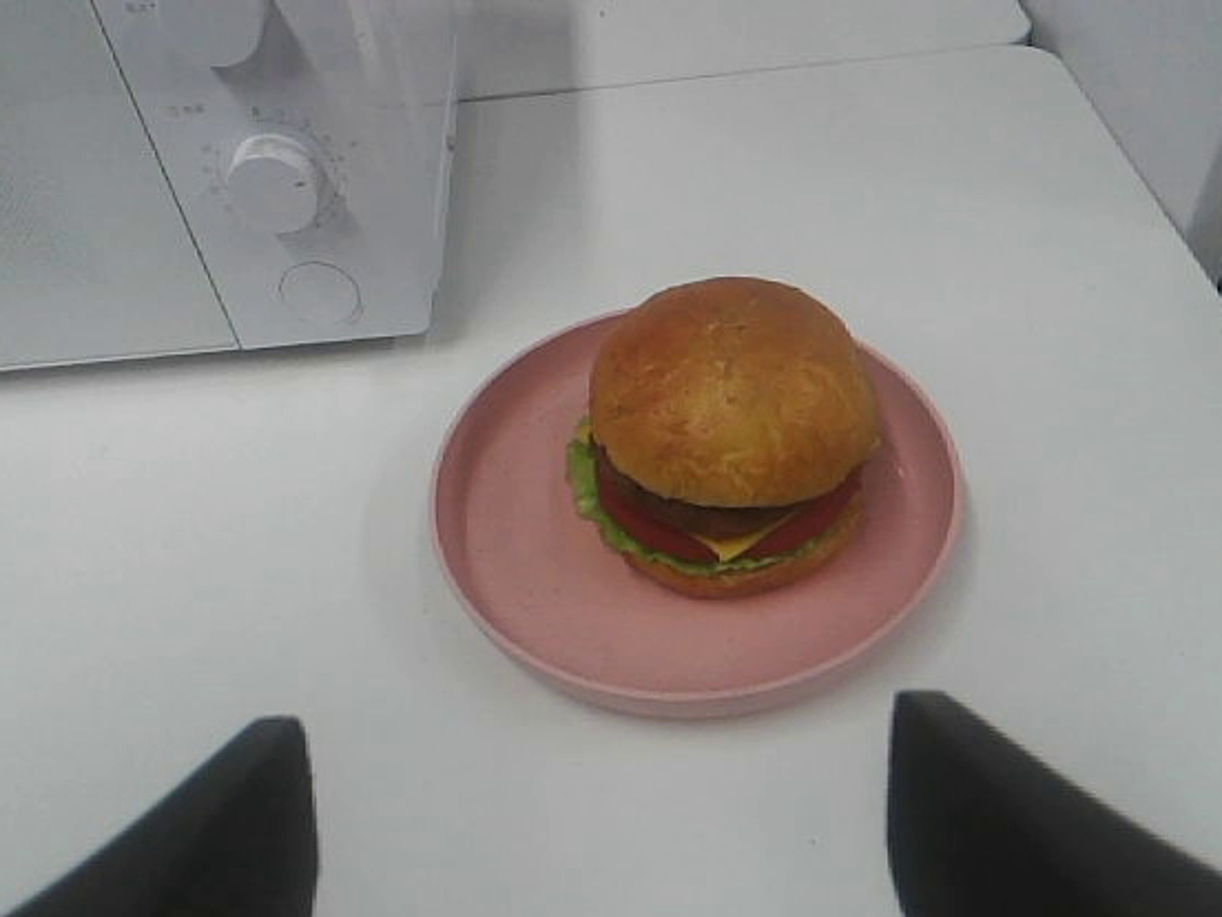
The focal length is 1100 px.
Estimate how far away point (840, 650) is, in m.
0.40
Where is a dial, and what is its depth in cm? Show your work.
Pixel: (211, 32)
Opposite edges: (167, 34), (260, 34)
Size in pixels = 260 - 167 = 93 px
True size: about 3.3 cm
Distance = focal length * true size / size in pixels = 1100 * 3.3 / 93 = 39.0 cm
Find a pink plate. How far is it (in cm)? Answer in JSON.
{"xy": [605, 632], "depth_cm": 42.0}
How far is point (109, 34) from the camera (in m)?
0.42
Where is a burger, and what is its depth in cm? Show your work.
Pixel: (722, 444)
Opposite edges: (688, 595), (762, 280)
Size in pixels = sqrt((762 - 688)^2 + (595 - 280)^2) = 324 px
True size: about 11.8 cm
Distance = focal length * true size / size in pixels = 1100 * 11.8 / 324 = 40.1 cm
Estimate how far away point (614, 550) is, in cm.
42.1
